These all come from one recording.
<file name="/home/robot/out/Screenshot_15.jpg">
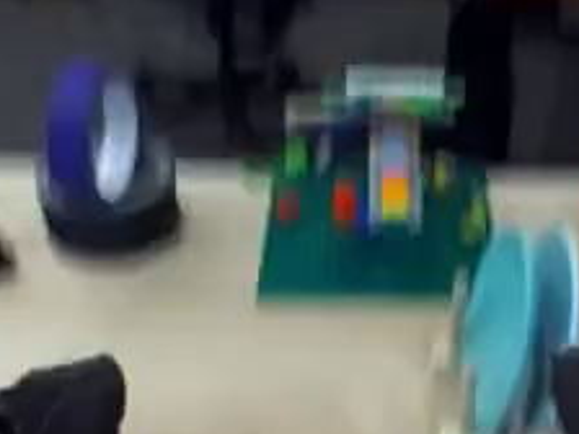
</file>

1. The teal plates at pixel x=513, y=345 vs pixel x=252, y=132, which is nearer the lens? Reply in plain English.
That would be the teal plates at pixel x=513, y=345.
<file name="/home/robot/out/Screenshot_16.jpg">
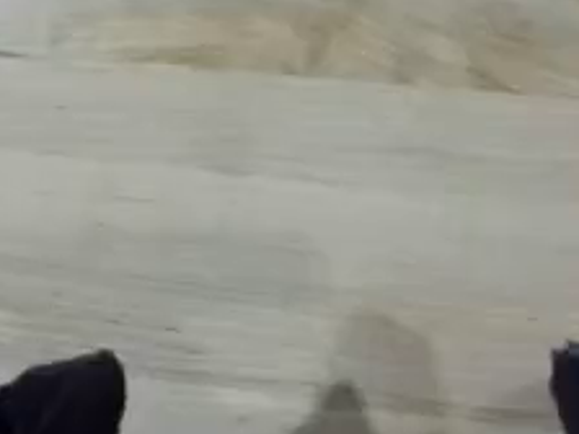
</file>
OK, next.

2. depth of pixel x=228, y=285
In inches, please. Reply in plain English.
It's about 15.7 in away.
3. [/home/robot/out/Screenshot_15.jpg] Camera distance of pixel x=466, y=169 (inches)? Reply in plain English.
Its depth is about 28.6 in.
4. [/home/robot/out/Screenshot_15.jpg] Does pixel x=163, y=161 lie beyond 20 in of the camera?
yes
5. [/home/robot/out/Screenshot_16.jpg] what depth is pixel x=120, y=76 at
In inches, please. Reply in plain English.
Somewhere near 16.9 in.
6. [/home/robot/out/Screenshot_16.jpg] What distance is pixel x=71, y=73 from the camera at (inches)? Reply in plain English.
About 17.1 in.
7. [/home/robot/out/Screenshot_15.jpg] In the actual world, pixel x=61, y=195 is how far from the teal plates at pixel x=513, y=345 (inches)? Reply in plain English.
My estimate is 12.7 in.
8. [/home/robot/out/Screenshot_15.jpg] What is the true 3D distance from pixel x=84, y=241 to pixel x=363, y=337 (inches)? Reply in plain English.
approx 7.8 in
